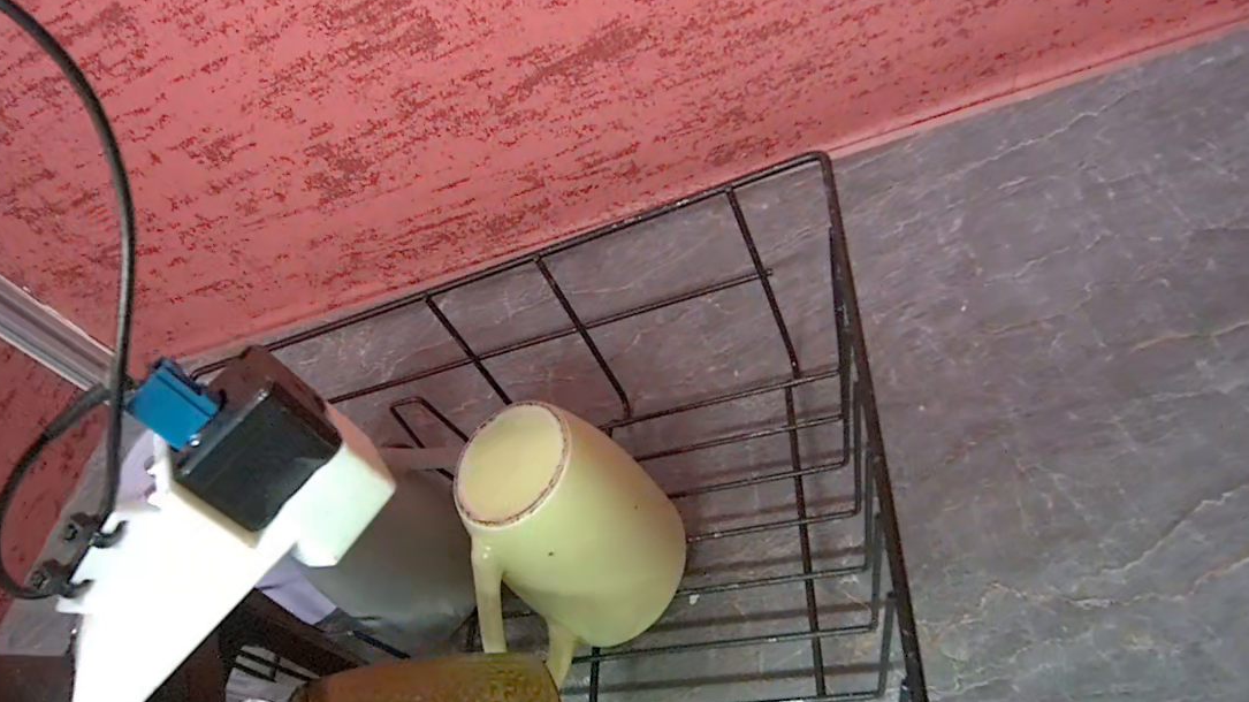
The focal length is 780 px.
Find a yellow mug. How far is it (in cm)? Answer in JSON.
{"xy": [575, 525], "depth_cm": 32.2}
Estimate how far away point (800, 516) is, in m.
0.39
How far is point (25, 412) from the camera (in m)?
0.79
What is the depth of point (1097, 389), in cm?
37.0
